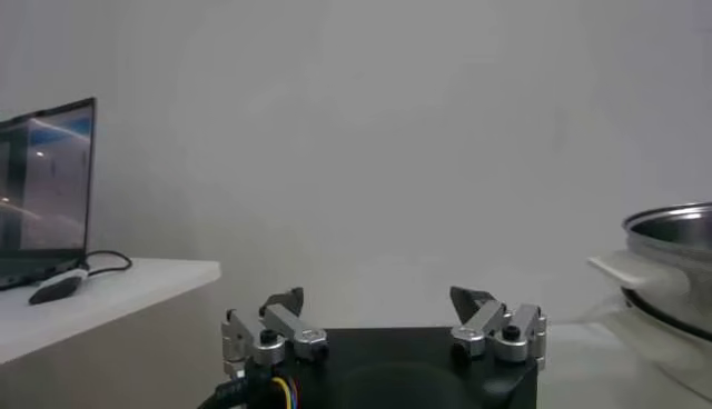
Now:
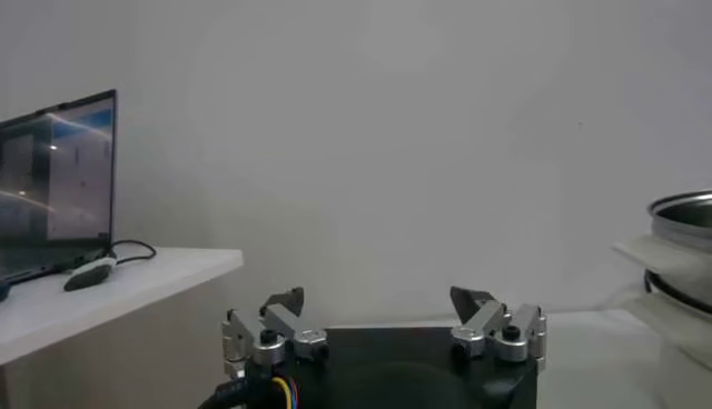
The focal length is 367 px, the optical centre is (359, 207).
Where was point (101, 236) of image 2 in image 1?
[75, 246]
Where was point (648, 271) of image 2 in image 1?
[622, 287]
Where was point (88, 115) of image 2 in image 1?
[68, 121]
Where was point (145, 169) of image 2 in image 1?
[126, 178]
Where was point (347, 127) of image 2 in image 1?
[331, 138]
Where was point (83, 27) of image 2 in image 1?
[66, 33]
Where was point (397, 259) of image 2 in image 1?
[380, 271]
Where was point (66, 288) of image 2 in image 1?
[31, 301]
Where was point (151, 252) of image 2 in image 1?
[127, 263]
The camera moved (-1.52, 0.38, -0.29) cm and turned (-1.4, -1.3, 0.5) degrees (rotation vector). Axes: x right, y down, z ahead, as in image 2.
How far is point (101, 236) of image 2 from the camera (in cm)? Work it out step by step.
Match in image 1: (75, 246)
Lens distortion: small
With the camera's turn undone = (75, 246) rotated by (1.4, 1.3, -0.5) degrees = (89, 239)
Shift in x = 89 − 101 = -12 px
Pixels from centre = 89 − 359 = -270 px
Depth = (focal length × move right − pixels from centre × move ahead) ÷ shift = (367 × (-1.52) − (-270) × (-0.29)) ÷ (-12) = (-557.84 − 78.3) ÷ (-12) = -636.14 ÷ (-12) = 53.0 cm
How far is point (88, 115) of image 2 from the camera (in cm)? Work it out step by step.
Match in image 1: (68, 121)
Lens distortion: small
With the camera's turn undone = (68, 121) rotated by (1.4, 1.3, -0.5) degrees = (79, 116)
Shift in x = 79 − 88 = -9 px, too small to triangulate
Depth by eye ≈ 58.2 cm
